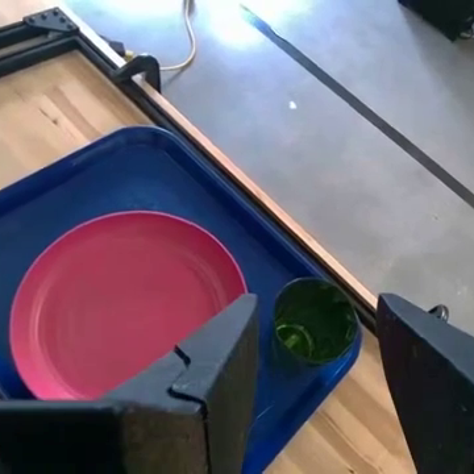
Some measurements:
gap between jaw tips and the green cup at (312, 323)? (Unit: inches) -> 14.7
